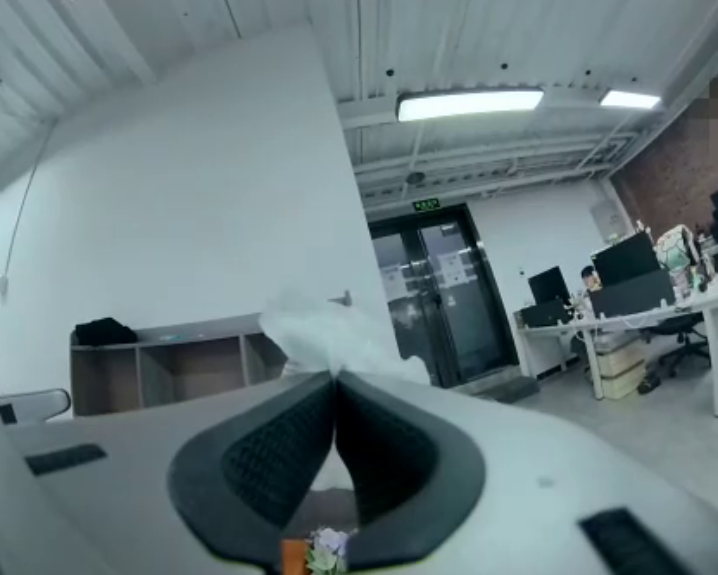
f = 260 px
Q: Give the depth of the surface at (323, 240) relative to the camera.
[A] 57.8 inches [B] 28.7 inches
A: B
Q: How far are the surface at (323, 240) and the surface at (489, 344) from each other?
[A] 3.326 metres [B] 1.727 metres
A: A
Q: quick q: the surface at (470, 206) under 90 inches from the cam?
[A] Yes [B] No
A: B
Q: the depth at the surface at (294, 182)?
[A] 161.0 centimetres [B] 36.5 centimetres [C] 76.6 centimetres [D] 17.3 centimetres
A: C
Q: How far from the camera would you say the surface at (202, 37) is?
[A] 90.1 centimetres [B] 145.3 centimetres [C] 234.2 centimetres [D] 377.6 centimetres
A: A
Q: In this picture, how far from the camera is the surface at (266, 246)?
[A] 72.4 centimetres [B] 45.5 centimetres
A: A
